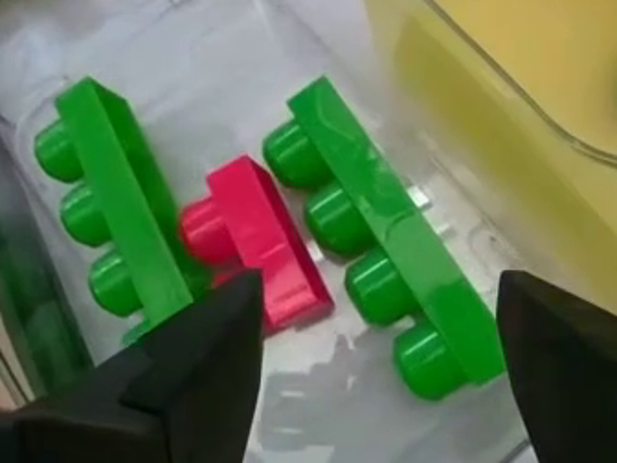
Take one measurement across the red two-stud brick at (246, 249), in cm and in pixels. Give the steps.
Physical size ≈ 6.5 cm
Opposite edges: (209, 174), (286, 327)
Size in pixels = √((286 − 209)² + (327 − 174)²) = 171 px
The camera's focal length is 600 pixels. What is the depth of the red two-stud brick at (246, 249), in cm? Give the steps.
Distance = focal length × physical size / size in pixels = 600 × 6.5 / 171 = 22.8 cm
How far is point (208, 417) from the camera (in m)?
0.074
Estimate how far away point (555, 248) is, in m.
0.243
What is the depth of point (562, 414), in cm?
8.2
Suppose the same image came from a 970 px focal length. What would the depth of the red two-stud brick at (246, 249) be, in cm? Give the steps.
Distance = focal length × physical size / size in pixels = 970 × 6.5 / 171 = 36.9 cm
